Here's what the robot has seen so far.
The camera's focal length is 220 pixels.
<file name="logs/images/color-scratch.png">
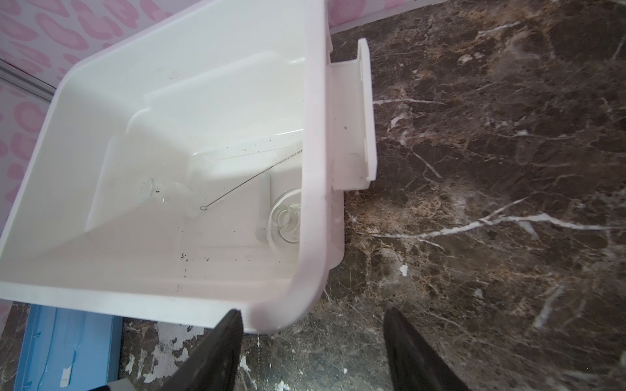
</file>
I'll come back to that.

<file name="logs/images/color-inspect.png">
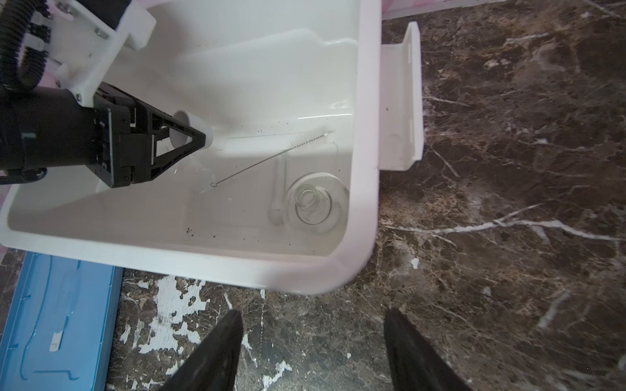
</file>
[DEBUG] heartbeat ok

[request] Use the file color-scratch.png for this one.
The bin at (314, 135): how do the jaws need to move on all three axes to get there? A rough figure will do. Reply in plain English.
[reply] 0 cm to the right, 6 cm up and 6 cm forward in the hand's frame.
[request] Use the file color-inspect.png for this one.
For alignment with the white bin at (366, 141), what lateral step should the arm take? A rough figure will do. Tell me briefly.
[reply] Probably 3 cm to the right.
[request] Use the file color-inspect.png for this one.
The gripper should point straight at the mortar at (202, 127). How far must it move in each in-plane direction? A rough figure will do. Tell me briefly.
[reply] Roughly 13 cm to the left and 4 cm up.
